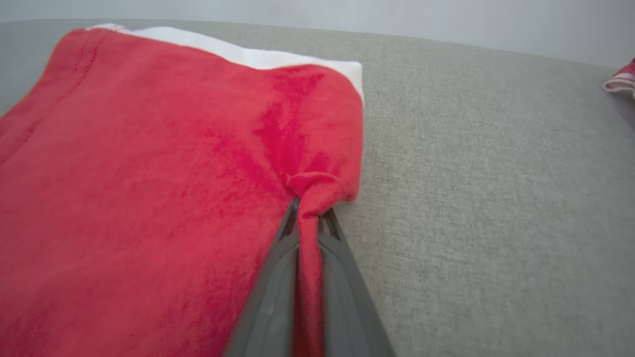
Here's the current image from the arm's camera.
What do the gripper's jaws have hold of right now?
The jaws are pinching a fold of red fabric.
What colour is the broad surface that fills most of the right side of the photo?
That surface is grey.
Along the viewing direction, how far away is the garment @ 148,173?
The estimated depth of the garment @ 148,173 from the camera is 0.115m.
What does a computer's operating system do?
It manages the computer's hardware and lets other programs run on it.
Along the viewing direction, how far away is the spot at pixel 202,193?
The distance from the camera to the spot at pixel 202,193 is 0.112m.
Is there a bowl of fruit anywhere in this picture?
No, there is no bowl of fruit in view.
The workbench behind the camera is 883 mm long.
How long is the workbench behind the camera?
883 mm
